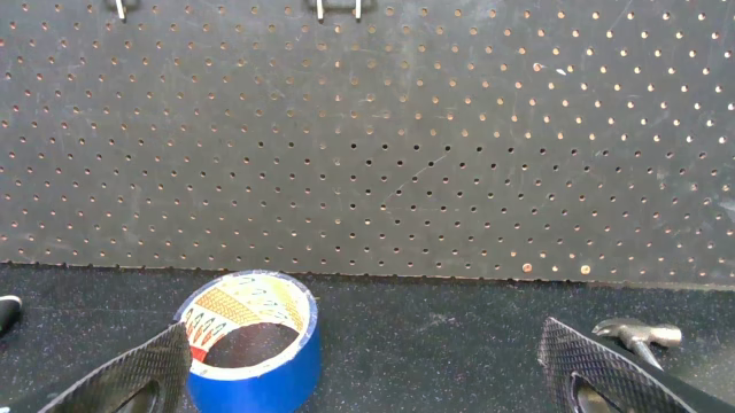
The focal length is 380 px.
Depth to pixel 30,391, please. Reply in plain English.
Around 24.6 cm.
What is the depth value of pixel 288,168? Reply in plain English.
Close to 31.4 cm.
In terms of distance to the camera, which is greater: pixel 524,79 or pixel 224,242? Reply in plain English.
Pixel 224,242 is the more distant one.
